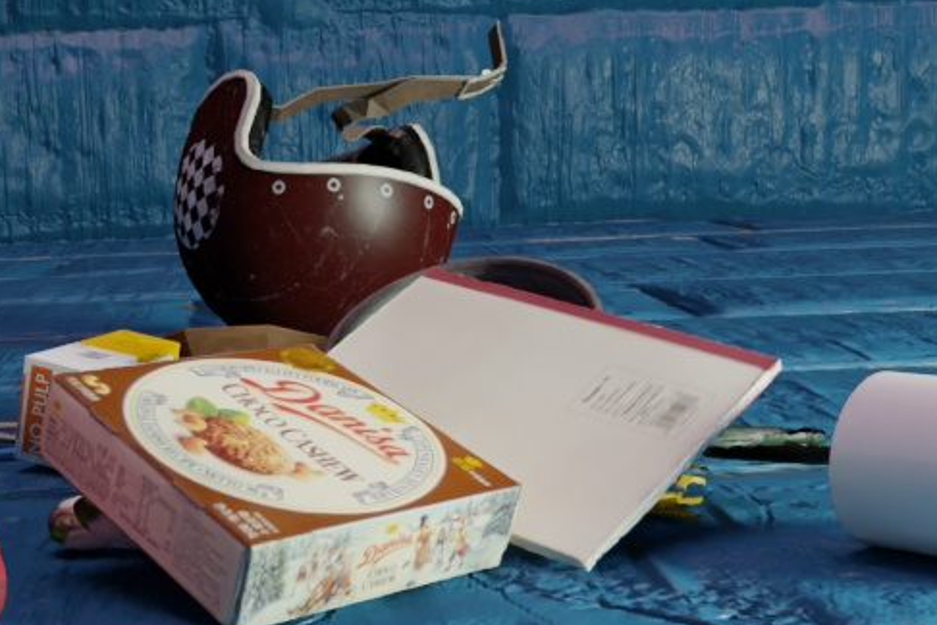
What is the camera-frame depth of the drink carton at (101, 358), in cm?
101.4
